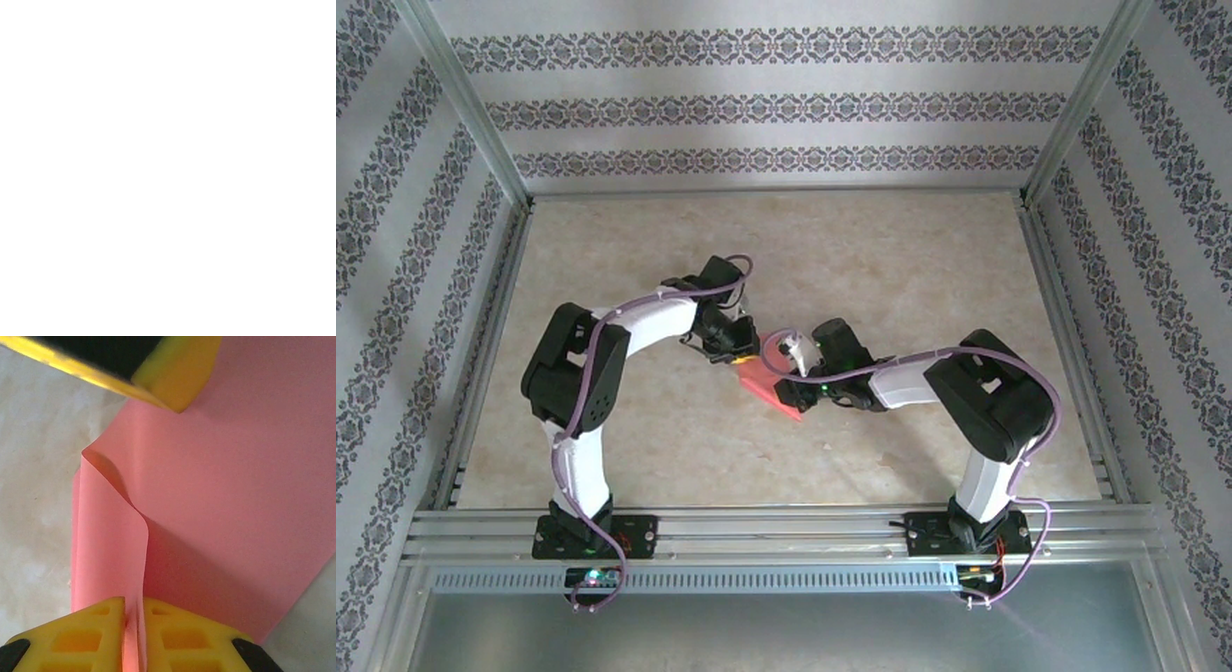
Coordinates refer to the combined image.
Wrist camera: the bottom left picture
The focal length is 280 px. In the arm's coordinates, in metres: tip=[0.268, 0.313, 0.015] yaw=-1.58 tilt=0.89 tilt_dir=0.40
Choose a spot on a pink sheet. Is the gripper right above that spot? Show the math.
Pink sheet: at (243, 490)
Spot straight below the gripper: (139, 610)
Offset right in the image ≈ 0.041 m
Offset up in the image ≈ 0.037 m
Image right, in the arm's axes = (cos(yaw), sin(yaw)) = (cos(-1.58), sin(-1.58)) = (-0.009, -1.000)
Image up, in the arm's axes = (-sin(yaw), cos(yaw)) = (1.000, -0.009)
Move = offset right · image right + offset up · image up = 0.041 · (-0.009, -1.000) + 0.037 · (1.000, -0.009) = (0.037, -0.041) m
Goal = tip + move = (0.268, 0.313) + (0.037, -0.041) = (0.305, 0.272) m
Length of the move = √(0.037² + (-0.041)²) = 0.055 m
Lined up (within 0.02 m)? 0.055 ≥ 0.02, so no
